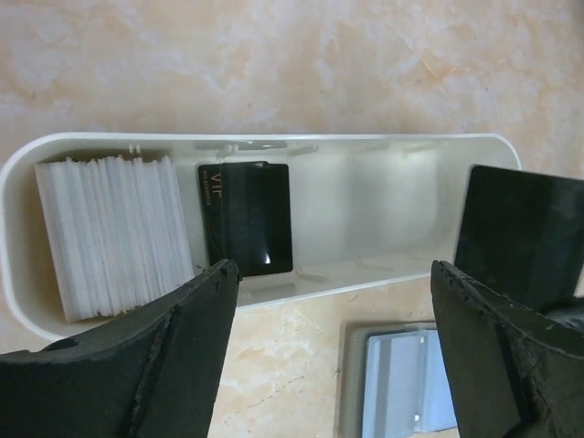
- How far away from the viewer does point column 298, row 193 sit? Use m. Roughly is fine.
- It's 0.32m away.
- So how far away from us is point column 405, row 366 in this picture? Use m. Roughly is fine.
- Roughly 0.34m from the viewpoint.
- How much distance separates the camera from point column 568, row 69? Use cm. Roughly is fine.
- The camera is 43cm from point column 568, row 69.
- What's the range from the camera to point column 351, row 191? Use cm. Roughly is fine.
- About 34cm from the camera.
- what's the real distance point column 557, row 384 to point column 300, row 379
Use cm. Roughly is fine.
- I'd say 28cm.
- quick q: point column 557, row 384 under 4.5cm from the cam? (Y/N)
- N
